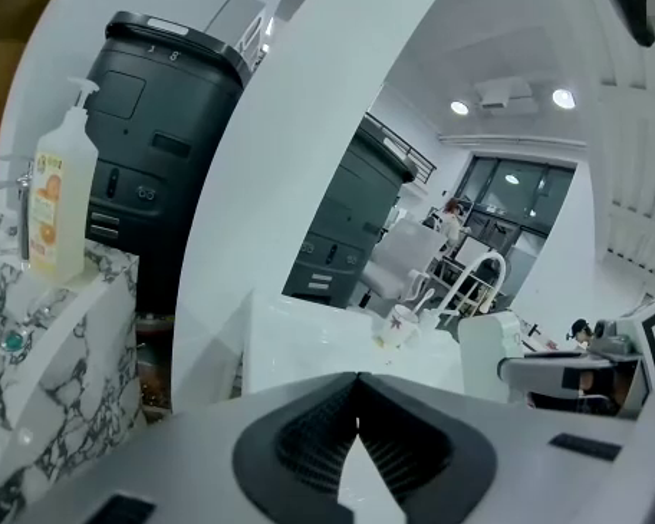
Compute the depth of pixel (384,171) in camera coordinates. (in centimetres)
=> About 80.1 centimetres from the camera.
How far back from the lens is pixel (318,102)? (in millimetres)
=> Roughly 343 millimetres.
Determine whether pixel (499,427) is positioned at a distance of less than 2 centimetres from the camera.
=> No.
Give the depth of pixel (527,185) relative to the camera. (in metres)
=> It's about 4.084 metres away.
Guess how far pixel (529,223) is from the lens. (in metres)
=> Maybe 3.944 metres.
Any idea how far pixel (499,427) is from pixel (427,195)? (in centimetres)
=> Roughly 750.1 centimetres.
